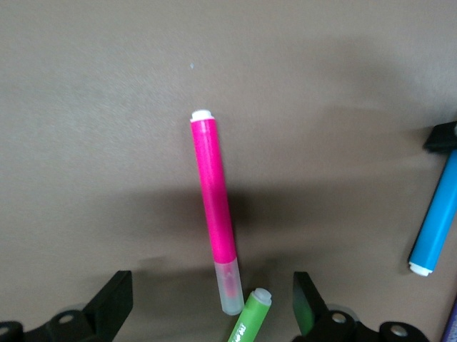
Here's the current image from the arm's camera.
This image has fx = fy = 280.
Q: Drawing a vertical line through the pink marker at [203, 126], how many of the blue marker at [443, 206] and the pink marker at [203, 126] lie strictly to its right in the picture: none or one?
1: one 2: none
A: 1
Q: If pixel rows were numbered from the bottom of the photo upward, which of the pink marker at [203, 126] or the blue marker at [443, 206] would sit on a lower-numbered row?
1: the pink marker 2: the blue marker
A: 2
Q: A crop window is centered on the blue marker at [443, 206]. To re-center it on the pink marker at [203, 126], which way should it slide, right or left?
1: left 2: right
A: 1
